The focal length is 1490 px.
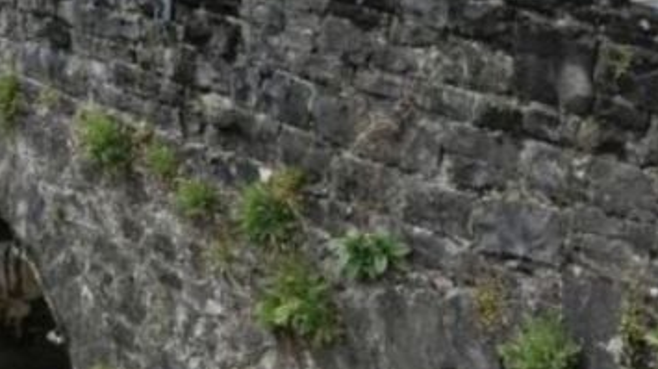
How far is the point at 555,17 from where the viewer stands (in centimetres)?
552

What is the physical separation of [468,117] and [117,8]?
253 centimetres

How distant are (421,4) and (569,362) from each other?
152 cm

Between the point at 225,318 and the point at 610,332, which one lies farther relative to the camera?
the point at 225,318

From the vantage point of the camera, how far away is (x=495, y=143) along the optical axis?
19.4 ft

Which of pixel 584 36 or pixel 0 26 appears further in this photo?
pixel 0 26

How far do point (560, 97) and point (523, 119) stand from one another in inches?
8.6

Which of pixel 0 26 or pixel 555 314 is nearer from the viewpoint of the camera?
pixel 555 314

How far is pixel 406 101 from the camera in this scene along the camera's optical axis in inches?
245

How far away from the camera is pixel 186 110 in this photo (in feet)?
24.6

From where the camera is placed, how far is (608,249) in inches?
219

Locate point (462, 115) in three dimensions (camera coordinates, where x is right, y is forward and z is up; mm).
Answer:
(528, 5993, 274)

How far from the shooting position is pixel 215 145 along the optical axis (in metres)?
7.39

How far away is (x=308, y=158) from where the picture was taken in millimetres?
6809

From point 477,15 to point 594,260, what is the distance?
1.03m

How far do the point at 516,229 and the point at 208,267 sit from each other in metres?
2.24

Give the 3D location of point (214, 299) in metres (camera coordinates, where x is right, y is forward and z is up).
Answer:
(-0.59, 7.67, -0.59)

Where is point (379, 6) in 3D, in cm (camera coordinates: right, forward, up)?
(21, 620, 74)

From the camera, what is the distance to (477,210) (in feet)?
19.8

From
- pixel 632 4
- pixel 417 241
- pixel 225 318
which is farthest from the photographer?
pixel 225 318

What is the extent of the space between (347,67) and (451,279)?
102cm

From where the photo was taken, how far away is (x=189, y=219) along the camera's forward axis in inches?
303

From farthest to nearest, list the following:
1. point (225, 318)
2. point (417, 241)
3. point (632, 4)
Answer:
point (225, 318) → point (417, 241) → point (632, 4)
